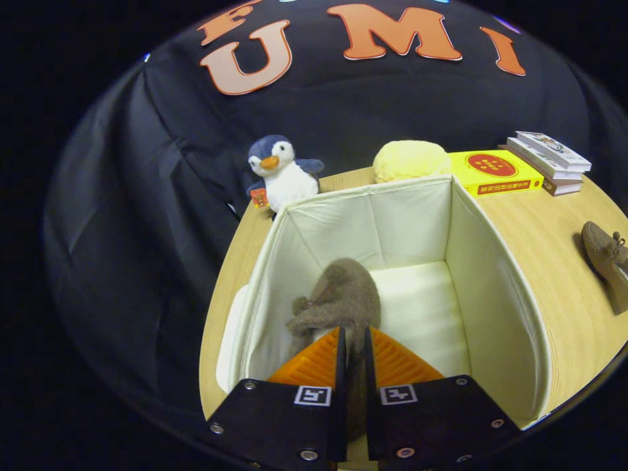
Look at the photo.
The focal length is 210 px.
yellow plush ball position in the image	(409,160)
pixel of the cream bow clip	can't see any cream bow clip
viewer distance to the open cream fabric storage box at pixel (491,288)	4.6 in
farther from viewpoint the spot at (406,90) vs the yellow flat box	the spot at (406,90)
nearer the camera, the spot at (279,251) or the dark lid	not in the image
